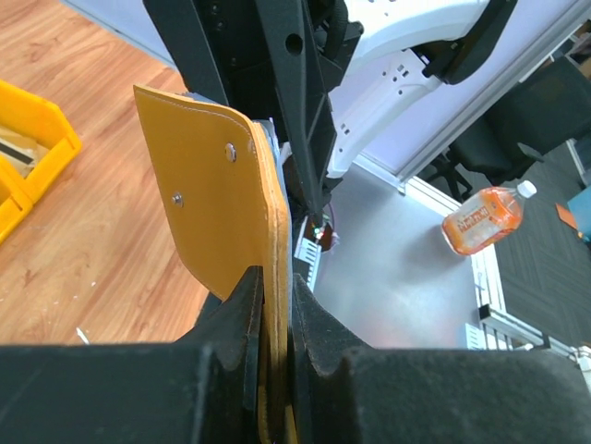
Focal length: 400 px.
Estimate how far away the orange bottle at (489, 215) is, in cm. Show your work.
Actual size ≈ 20.0 cm
Edges: (449, 242), (533, 186)
Size in the image = √((533 − 449)² + (242 − 186)²) = 101 px
Distance from the camera = focal length × actual size ÷ size in the image = 400 × 20.0 ÷ 101 = 79.2 cm
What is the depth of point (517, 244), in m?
2.917
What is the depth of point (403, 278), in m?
0.772
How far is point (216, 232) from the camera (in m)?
0.164
